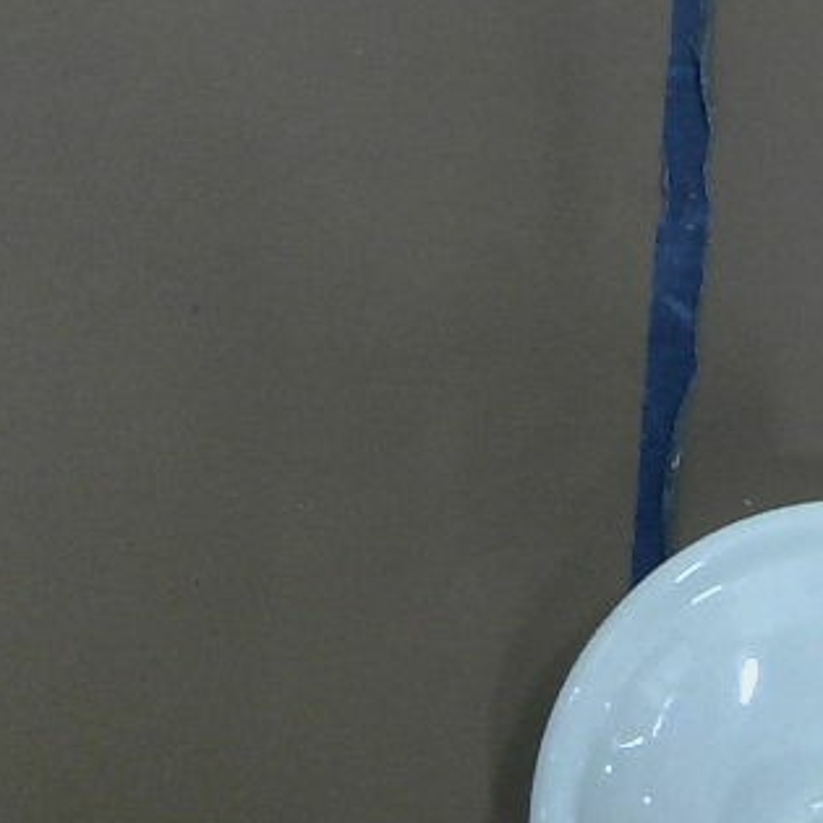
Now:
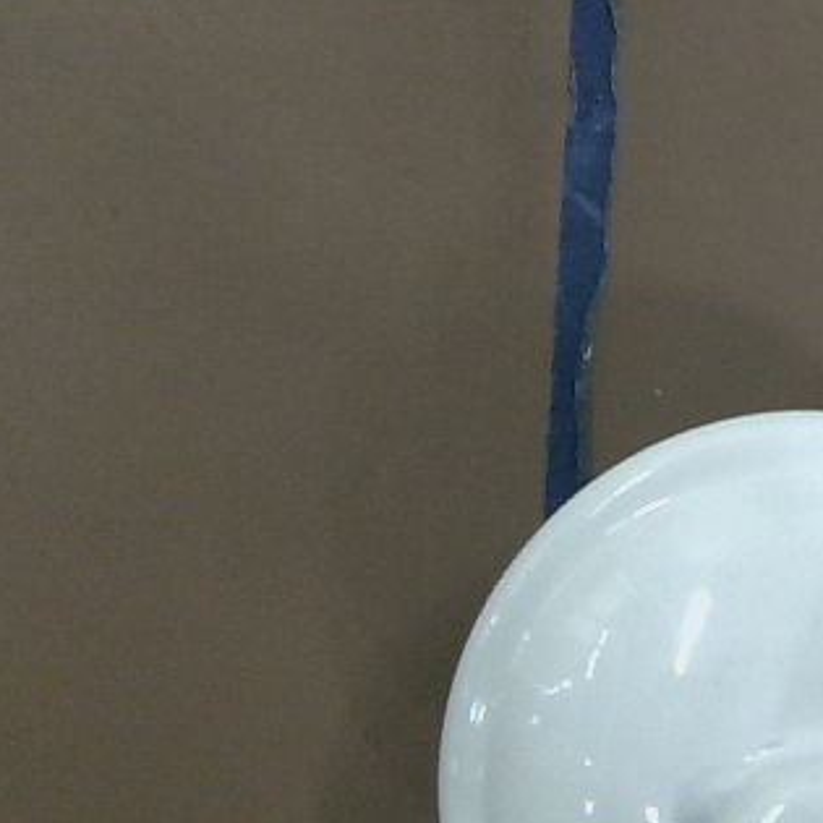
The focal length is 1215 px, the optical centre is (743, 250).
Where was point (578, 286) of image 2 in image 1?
[667, 389]
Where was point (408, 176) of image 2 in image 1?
[496, 273]
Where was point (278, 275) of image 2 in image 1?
[360, 374]
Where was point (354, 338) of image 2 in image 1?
[436, 440]
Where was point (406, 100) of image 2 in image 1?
[495, 196]
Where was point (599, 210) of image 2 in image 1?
[690, 312]
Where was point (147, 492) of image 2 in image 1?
[221, 597]
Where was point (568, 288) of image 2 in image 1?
[657, 391]
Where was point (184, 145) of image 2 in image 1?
[268, 239]
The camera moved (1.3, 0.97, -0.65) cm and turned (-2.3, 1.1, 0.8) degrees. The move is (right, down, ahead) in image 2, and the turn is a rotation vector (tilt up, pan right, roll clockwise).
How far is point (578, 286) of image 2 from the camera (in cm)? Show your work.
Same point in image 1: (667, 389)
Lens distortion: small
Corrected for the turn = (667, 389) rotated by (2.3, -1.1, -0.8) degrees = (645, 341)
Disparity in x = 645 − 578 = 67 px
Pixels from centre = 645 − 743 = -98 px
Depth = (focal length × move right − pixels from centre × move ahead) / disparity = (1215 × 1.3 − (-98) × (-0.65)) / 67 = (1579.5 − 63.7) / 67 = 1515.8 / 67 = 22.6 cm
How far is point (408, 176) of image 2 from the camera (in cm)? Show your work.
Same point in image 1: (496, 273)
Lens distortion: small
Corrected for the turn = (496, 273) rotated by (2.3, -1.1, -0.8) degrees = (472, 228)
Disparity in x = 472 − 408 = 64 px
Pixels from centre = 472 − 743 = -271 px
Depth = (focal length × move right − pixels from centre × move ahead) / disparity = (1215 × 1.3 − (-271) × (-0.65)) / 64 = (1579.5 − 176.15) / 64 = 1403.35 / 64 = 21.9 cm
